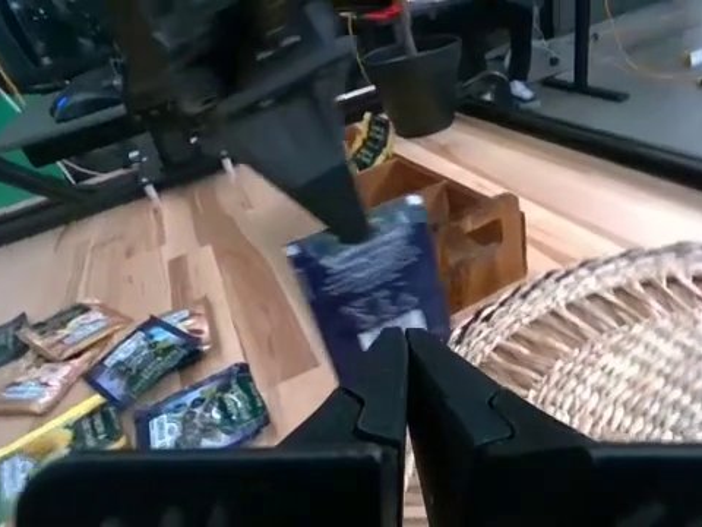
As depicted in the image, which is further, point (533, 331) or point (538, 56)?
point (538, 56)

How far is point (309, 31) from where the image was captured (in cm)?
16.3

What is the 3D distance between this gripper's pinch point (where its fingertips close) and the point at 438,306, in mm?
113

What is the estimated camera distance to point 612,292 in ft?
0.931

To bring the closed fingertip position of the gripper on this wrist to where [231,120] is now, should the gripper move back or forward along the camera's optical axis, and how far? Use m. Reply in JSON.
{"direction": "forward", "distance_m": 0.062}

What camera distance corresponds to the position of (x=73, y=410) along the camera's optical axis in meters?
0.316

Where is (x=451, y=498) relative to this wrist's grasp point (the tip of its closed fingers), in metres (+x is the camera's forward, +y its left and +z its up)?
(-0.040, -0.001, -0.016)

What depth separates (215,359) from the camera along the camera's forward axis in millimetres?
328

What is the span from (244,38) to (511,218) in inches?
7.79

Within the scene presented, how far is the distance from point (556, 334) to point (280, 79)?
20.3cm

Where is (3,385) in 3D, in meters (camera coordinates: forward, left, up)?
(0.354, 0.255, -0.090)

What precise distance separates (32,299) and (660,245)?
1.787 ft

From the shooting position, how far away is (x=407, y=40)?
57.1cm

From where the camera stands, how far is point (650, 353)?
9.39 inches

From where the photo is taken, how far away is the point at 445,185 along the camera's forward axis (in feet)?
1.197

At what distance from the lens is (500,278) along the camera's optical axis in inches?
12.37

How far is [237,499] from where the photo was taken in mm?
35

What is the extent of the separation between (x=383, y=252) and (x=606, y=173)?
0.997 ft

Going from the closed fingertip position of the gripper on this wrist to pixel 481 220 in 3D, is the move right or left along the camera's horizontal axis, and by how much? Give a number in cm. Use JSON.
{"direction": "right", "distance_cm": 6.7}

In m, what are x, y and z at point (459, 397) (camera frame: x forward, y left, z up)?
(0.070, -0.016, -0.020)

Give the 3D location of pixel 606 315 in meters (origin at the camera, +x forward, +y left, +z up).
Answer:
(0.269, -0.148, -0.030)

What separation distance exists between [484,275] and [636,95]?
3101 mm

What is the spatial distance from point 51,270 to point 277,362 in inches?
13.81

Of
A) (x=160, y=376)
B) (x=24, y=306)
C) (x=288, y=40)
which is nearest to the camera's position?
(x=288, y=40)

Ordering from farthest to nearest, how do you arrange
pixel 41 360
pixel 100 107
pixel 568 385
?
pixel 100 107, pixel 41 360, pixel 568 385

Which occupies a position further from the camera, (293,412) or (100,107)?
(100,107)

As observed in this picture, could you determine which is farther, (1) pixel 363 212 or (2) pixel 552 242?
(2) pixel 552 242
